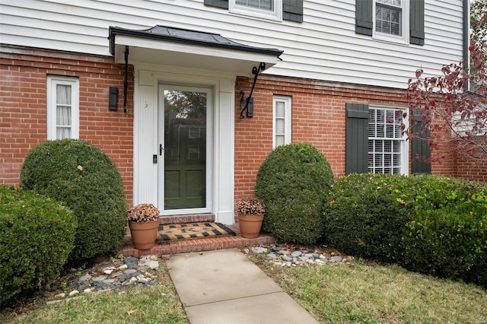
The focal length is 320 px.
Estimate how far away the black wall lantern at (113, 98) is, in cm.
468.0
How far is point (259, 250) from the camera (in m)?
4.418
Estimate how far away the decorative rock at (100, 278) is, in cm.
335.5
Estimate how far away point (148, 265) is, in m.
3.767
